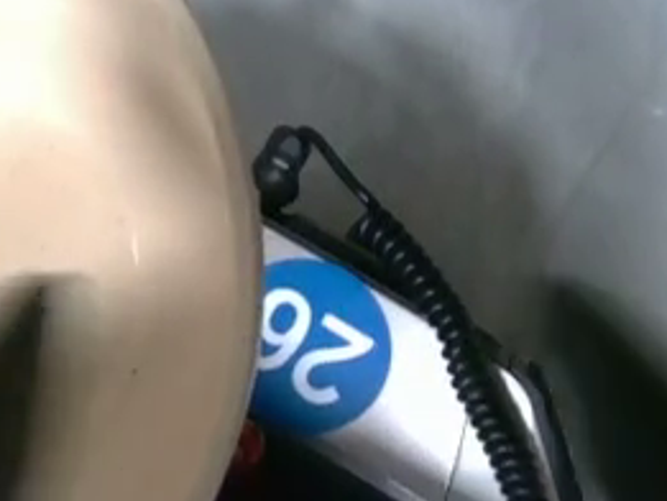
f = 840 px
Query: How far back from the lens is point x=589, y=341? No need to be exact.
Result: About 68 centimeters from the camera.
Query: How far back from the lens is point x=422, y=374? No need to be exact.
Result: About 46 centimeters from the camera.
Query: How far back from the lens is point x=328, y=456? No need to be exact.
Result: About 49 centimeters from the camera.
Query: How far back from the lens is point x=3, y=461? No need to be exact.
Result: About 15 centimeters from the camera.
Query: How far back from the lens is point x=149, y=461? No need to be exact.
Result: About 13 centimeters from the camera.
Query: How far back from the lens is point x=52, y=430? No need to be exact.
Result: About 15 centimeters from the camera.
